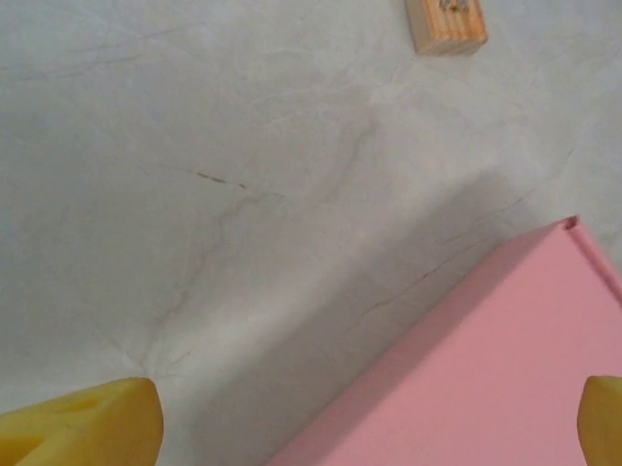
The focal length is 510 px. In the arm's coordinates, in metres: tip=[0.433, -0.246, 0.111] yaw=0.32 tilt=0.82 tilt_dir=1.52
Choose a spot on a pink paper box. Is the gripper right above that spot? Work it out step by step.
Pink paper box: pixel (453, 431)
Spot straight below the gripper: (275, 391)
Gap right in the picture ≈ 0.046 m
Gap up in the picture ≈ -0.011 m
Picture right, in the arm's axes = (cos(yaw), sin(yaw)) = (cos(0.32), sin(0.32)) = (0.949, 0.315)
Picture up, in the arm's axes = (-sin(yaw), cos(yaw)) = (-0.315, 0.949)
Move = gap right · picture right + gap up · picture up = 0.046 · (0.949, 0.315) + (-0.011) · (-0.315, 0.949) = (0.047, 0.004) m
Target = tip + move = (0.433, -0.246) + (0.047, 0.004) = (0.480, -0.242) m
Length of the move = √(0.047² + 0.004²) = 0.047 m
Lined up (within 0.02 m)? 0.047 ≥ 0.02, so no
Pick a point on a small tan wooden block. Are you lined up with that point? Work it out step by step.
Small tan wooden block: pixel (444, 13)
Spot straight below the gripper: (275, 391)
Gap right in the picture ≈ 0.062 m
Gap up in the picture ≈ 0.152 m
Picture right, in the arm's axes = (cos(yaw), sin(yaw)) = (cos(0.32), sin(0.32)) = (0.949, 0.315)
Picture up, in the arm's axes = (-sin(yaw), cos(yaw)) = (-0.315, 0.949)
Move = gap right · picture right + gap up · picture up = 0.062 · (0.949, 0.315) + 0.152 · (-0.315, 0.949) = (0.011, 0.164) m
Target = tip + move = (0.433, -0.246) + (0.011, 0.164) = (0.444, -0.082) m
Length of the move = √(0.011² + 0.164²) = 0.164 m
Lined up (within 0.02 m)? 0.164 ≥ 0.02, so no
